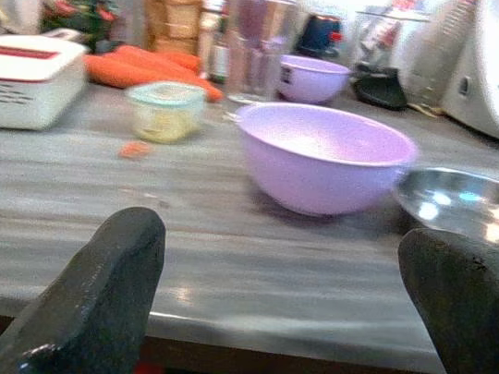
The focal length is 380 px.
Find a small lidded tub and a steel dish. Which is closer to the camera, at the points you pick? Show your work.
Small lidded tub: at (163, 110), depth ≈ 36.9 cm
Steel dish: at (480, 207), depth ≈ 32.9 cm
Compare the depths: 32.9 < 36.9
Closer to the camera: steel dish
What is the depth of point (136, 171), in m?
0.328
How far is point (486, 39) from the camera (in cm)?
56.5
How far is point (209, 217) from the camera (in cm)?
28.2
